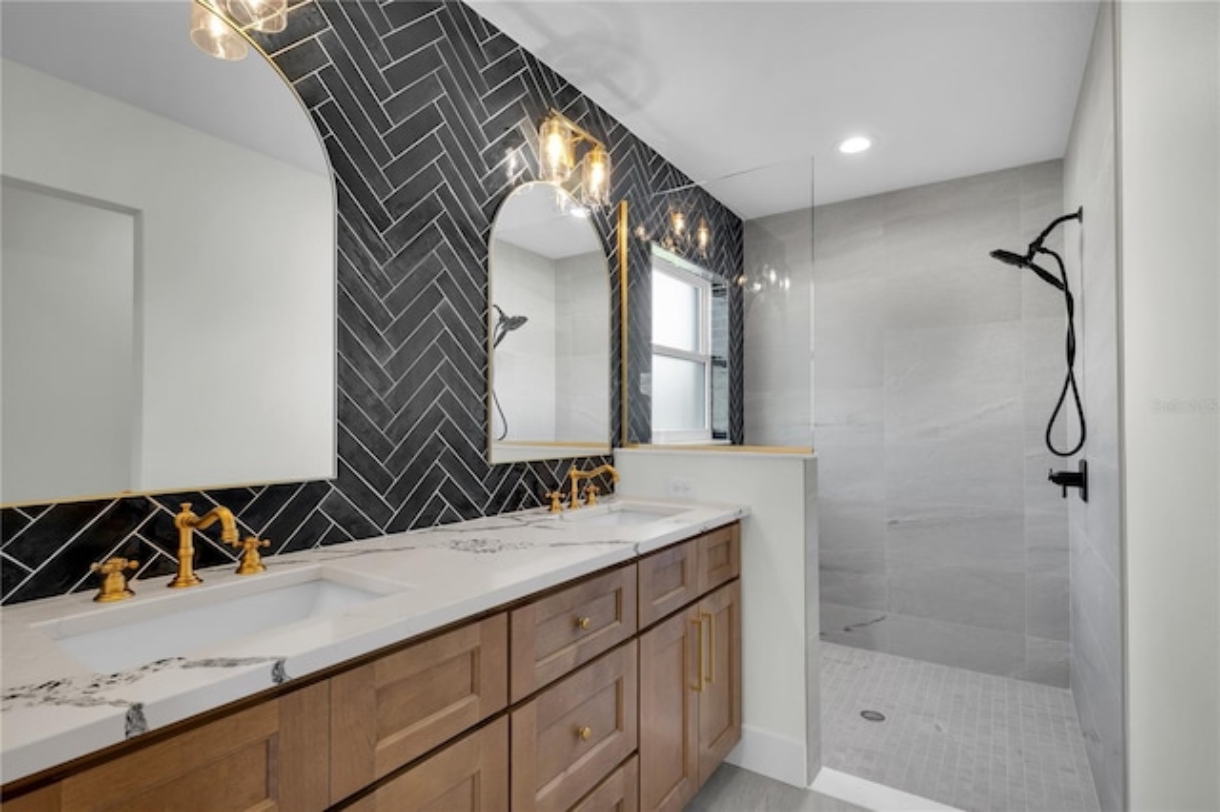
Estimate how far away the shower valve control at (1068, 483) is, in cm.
226.9
